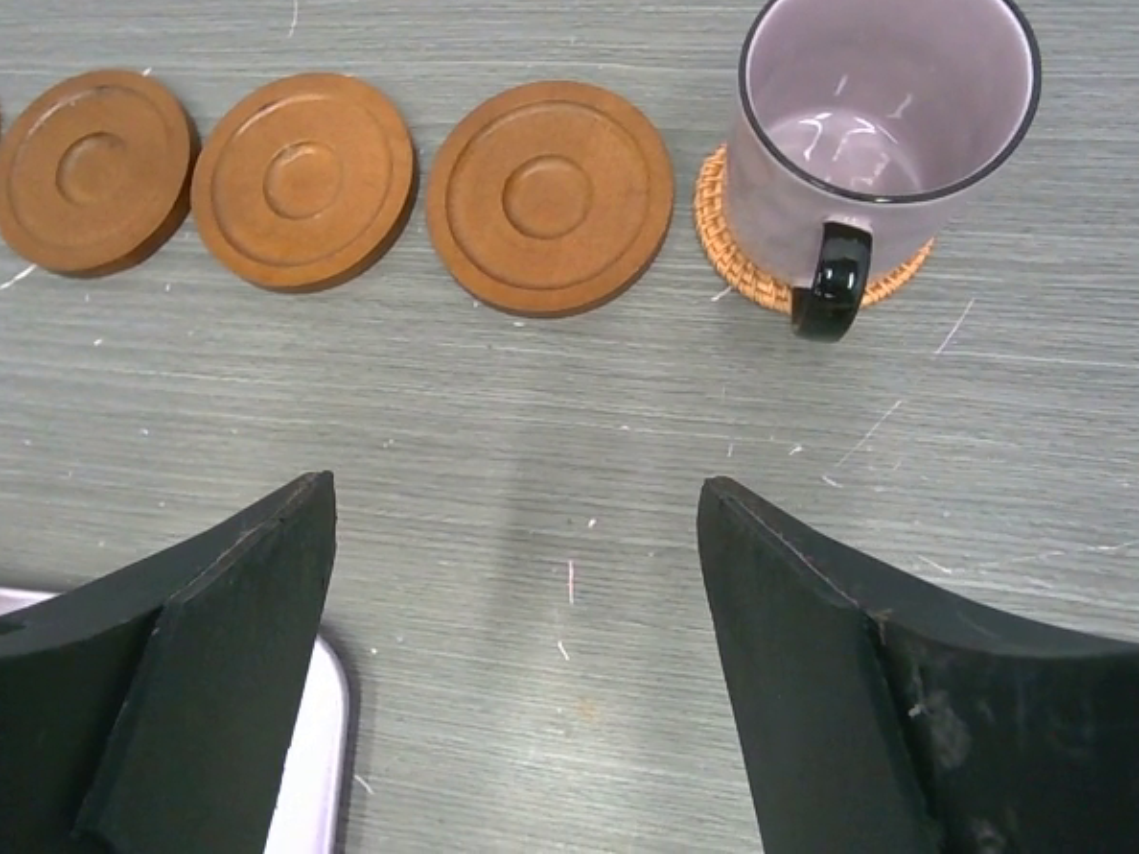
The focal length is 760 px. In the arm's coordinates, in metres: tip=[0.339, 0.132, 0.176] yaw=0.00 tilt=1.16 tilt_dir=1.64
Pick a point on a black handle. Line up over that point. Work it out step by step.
Black handle: pixel (823, 308)
Where the gripper would land: (580, 555)
Gap right in the picture ≈ 0.083 m
Gap up in the picture ≈ 0.068 m
Picture right, in the arm's axes = (cos(yaw), sin(yaw)) = (cos(0.00), sin(0.00)) = (1.000, 0.000)
Picture up, in the arm's axes = (-sin(yaw), cos(yaw)) = (0.000, 1.000)
Move = gap right × picture right + gap up × picture up = 0.083 × (1.000, 0.000) + 0.068 × (0.000, 1.000) = (0.083, 0.068) m
New position = tip + move = (0.339, 0.132) + (0.083, 0.068) = (0.422, 0.200) m
Length of the move = √(0.083² + 0.068²) = 0.107 m
Already lined up (within 0.02 m)? 0.107 ≥ 0.02, so no
